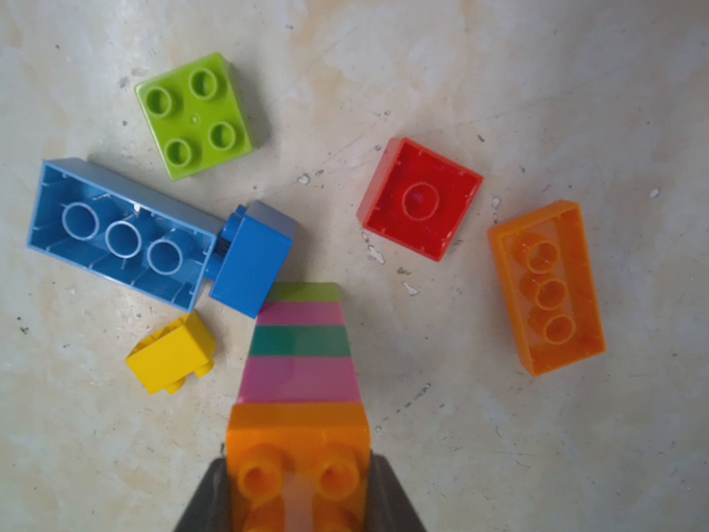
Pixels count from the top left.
Input: Is the lime brick at <191, 107> neither right of the centre nor in the exact middle of the photo?
Output: yes
Input: Working rightmost-first in the camera view, which should be grasped before the other, the lime brick at <191, 107> or the orange brick at <539, 244>?
Output: the orange brick
Input: Suppose the yellow brick at <175, 353> and a cup placed at the exact middle of the image trade positions. Which way does the cup travel, right or left?
Output: left
Input: Tapping the yellow brick at <175, 353> on its left side as the camera sees it: will that move the yellow brick at <175, 353> away from the orange brick at <539, 244>?
Output: no
Input: If each object's y is its pixel distance from the top edge of the image, which is nearer zero, the lime brick at <191, 107> or the yellow brick at <175, 353>?
Output: the lime brick
